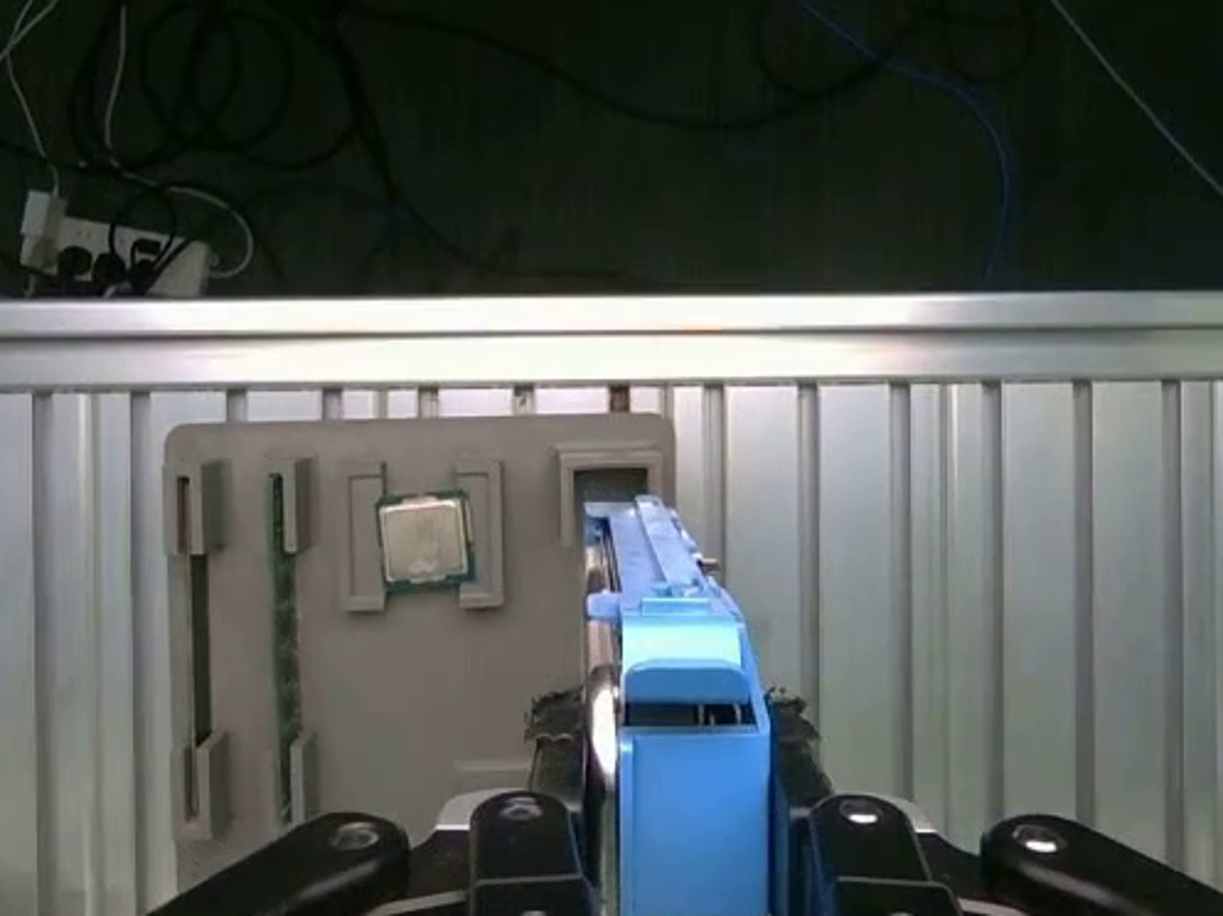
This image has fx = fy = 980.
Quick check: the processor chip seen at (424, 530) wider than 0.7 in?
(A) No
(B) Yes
B

